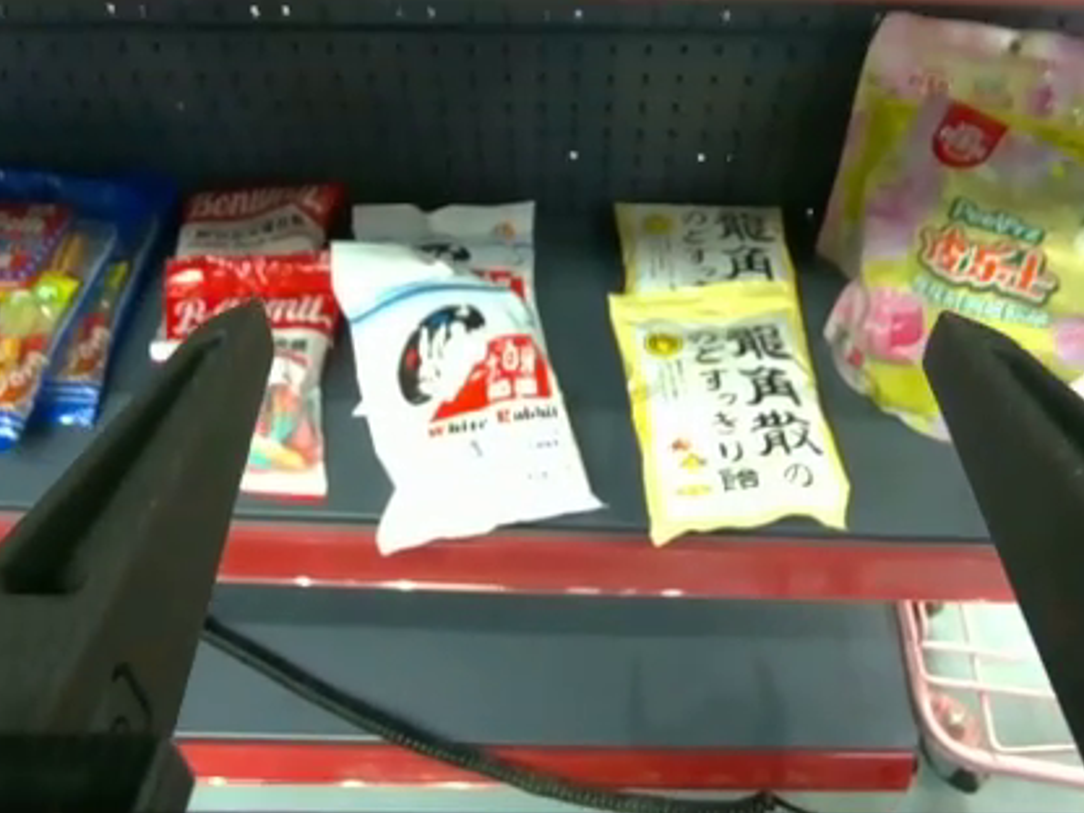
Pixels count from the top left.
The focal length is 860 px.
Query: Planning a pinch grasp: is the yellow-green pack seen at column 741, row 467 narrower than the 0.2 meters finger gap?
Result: yes
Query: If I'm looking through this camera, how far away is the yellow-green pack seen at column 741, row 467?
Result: 45.0 centimeters
